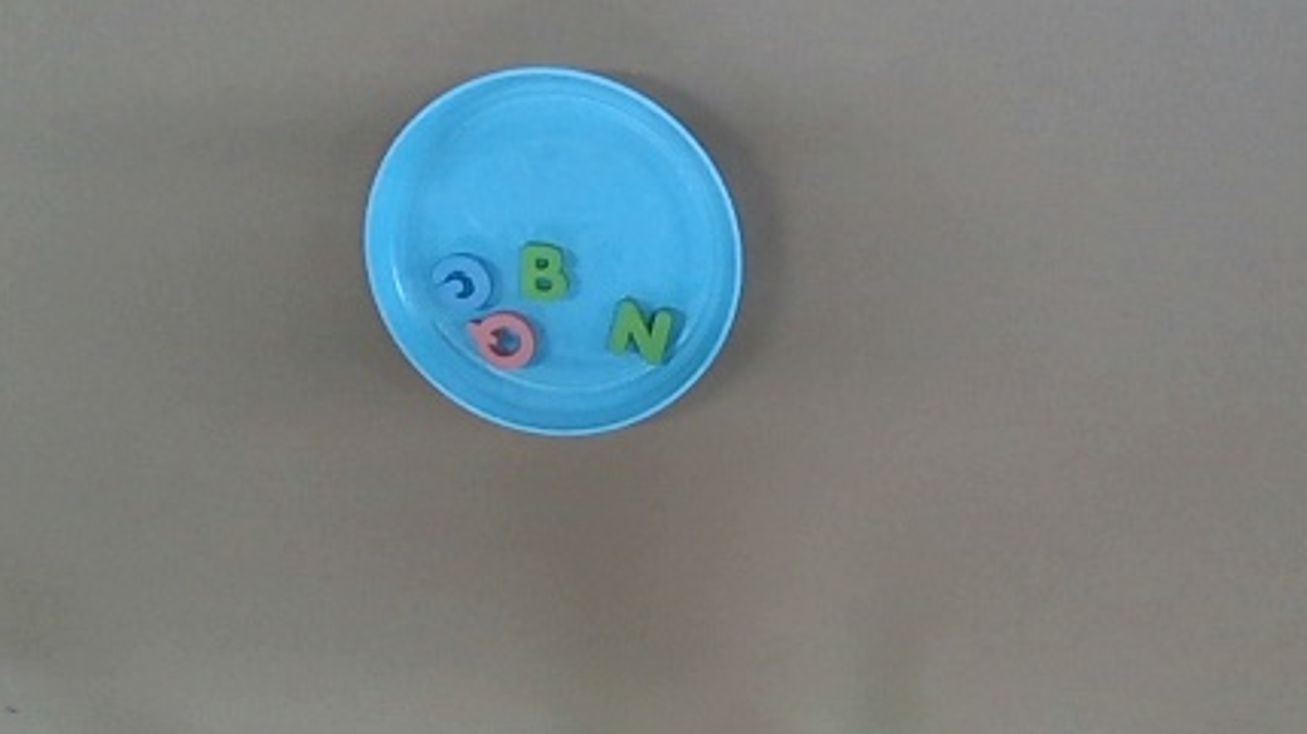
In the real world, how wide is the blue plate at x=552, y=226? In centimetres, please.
19.7 cm
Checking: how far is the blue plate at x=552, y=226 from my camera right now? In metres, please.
0.628 m
